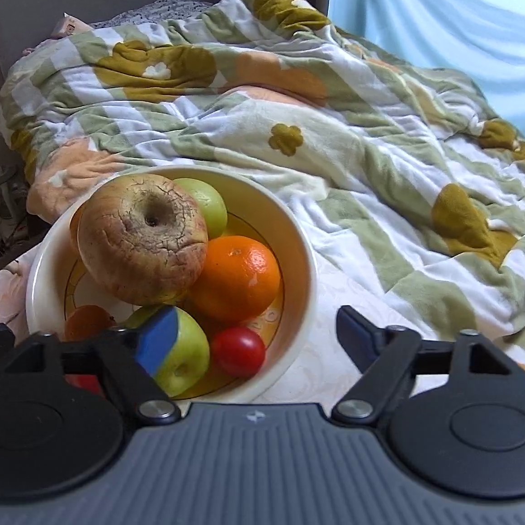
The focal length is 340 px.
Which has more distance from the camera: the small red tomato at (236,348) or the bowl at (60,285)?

It's the bowl.

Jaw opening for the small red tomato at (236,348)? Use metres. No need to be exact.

Close to 0.03 m.

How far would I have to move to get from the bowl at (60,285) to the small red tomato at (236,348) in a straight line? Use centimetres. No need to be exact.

~14 cm

